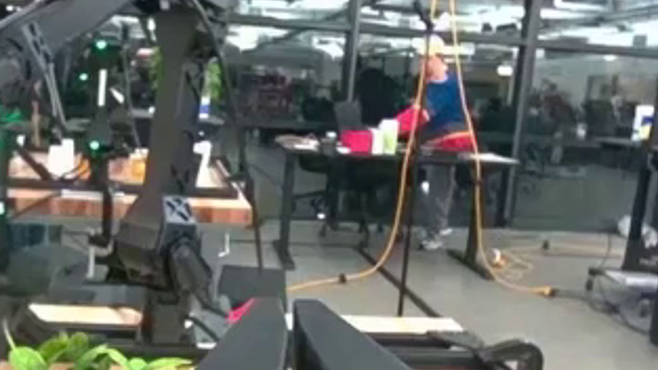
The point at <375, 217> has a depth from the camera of 4.72 m.
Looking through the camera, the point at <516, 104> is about 5.14 m away.
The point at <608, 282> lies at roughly 4.21 m from the camera.
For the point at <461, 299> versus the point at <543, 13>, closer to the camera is the point at <461, 299>.
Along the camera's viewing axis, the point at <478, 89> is 5.08 m out.
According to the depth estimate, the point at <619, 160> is 5.38 m from the camera.
